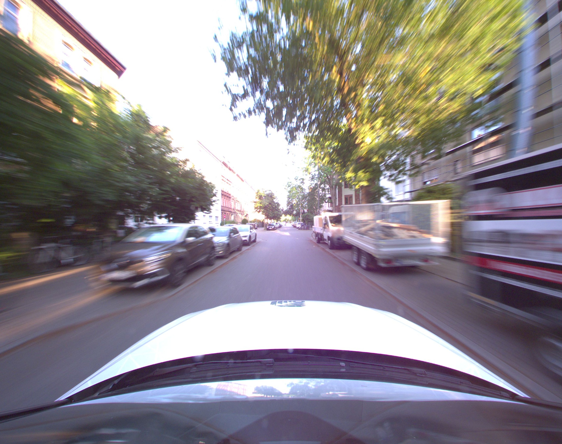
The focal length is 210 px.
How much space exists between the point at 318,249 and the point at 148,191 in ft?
29.6

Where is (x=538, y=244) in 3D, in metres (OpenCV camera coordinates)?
(2.75, 0.26, 2.28)

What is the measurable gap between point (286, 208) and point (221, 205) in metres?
30.7

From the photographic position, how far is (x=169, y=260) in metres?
4.89

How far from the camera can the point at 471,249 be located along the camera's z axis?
3094 millimetres

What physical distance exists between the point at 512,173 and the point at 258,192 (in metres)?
44.9

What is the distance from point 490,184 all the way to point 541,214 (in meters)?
0.68

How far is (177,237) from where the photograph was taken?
620cm

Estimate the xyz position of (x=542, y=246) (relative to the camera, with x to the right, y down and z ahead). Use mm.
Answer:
(2750, 276, 2244)

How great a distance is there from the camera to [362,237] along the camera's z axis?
22.0 ft

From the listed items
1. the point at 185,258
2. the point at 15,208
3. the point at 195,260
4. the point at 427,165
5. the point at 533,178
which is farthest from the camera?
the point at 427,165

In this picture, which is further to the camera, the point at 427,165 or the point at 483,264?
the point at 427,165

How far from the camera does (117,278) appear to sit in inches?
173

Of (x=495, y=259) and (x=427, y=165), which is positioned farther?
(x=427, y=165)

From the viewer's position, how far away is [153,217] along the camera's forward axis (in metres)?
12.6

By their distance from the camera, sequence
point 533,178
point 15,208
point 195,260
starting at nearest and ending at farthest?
point 533,178 → point 195,260 → point 15,208

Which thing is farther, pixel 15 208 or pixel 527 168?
pixel 15 208

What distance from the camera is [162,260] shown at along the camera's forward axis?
4.73 m

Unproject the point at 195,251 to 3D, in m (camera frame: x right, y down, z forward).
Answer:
(-2.66, 0.89, 6.26)

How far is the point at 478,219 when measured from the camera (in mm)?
2979

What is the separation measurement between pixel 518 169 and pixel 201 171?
12.0m

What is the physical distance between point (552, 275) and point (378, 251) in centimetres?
350

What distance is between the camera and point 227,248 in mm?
9485
